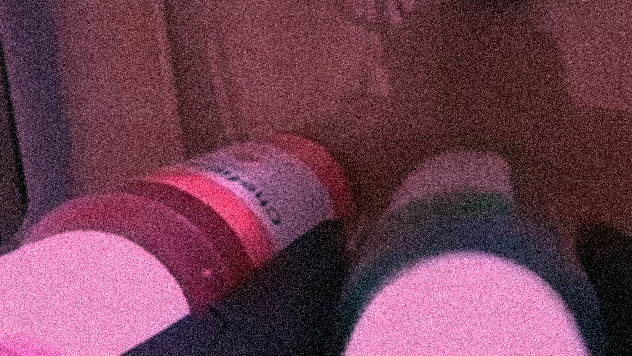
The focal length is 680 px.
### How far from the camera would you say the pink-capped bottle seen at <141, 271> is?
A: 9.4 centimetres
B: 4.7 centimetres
A: 9.4 centimetres

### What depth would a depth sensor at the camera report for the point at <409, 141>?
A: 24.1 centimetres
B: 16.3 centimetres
B: 16.3 centimetres

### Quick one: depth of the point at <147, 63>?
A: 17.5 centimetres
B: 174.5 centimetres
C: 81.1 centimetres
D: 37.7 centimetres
A: 17.5 centimetres

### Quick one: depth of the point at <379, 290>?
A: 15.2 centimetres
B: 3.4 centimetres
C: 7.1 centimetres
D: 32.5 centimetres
C: 7.1 centimetres

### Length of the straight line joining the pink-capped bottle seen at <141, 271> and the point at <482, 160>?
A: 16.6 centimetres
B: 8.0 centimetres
B: 8.0 centimetres

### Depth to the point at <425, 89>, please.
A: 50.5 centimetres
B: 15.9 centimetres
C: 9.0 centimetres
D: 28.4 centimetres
B: 15.9 centimetres

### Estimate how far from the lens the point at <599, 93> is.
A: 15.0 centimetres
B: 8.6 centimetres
A: 15.0 centimetres

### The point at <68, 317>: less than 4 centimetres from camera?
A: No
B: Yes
A: No

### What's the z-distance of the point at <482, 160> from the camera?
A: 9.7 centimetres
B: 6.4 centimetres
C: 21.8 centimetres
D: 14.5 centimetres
D: 14.5 centimetres

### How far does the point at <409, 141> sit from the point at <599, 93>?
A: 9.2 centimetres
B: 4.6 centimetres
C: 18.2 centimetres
B: 4.6 centimetres

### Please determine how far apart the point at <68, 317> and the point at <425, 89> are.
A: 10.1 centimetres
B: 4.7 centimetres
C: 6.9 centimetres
A: 10.1 centimetres

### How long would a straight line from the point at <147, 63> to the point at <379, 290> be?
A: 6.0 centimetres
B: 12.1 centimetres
B: 12.1 centimetres

